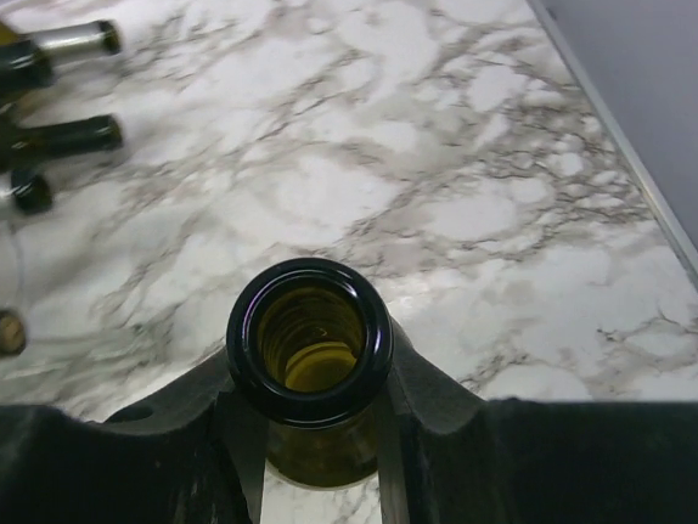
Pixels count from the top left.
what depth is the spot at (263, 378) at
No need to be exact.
It's 98 mm away.
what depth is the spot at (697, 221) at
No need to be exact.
It's 429 mm away.
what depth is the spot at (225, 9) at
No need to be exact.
It's 463 mm away.
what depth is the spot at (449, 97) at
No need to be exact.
It's 434 mm away.
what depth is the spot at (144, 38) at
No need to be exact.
It's 459 mm away.
